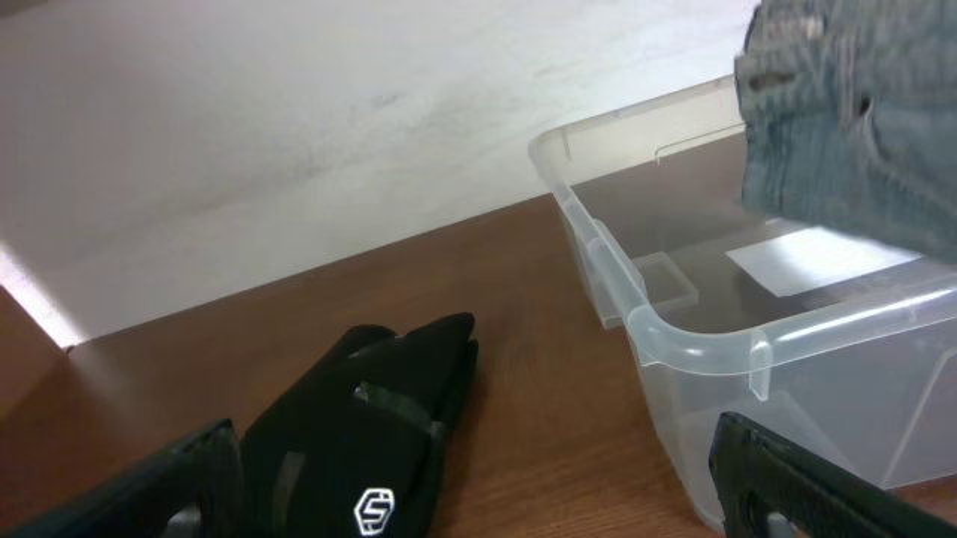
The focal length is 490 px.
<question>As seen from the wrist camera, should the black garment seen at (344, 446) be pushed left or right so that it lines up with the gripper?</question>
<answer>right</answer>
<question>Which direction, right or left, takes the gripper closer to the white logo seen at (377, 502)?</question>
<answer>left</answer>
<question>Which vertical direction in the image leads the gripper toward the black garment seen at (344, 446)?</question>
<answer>down</answer>
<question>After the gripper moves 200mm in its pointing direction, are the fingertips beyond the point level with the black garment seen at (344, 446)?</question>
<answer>yes</answer>
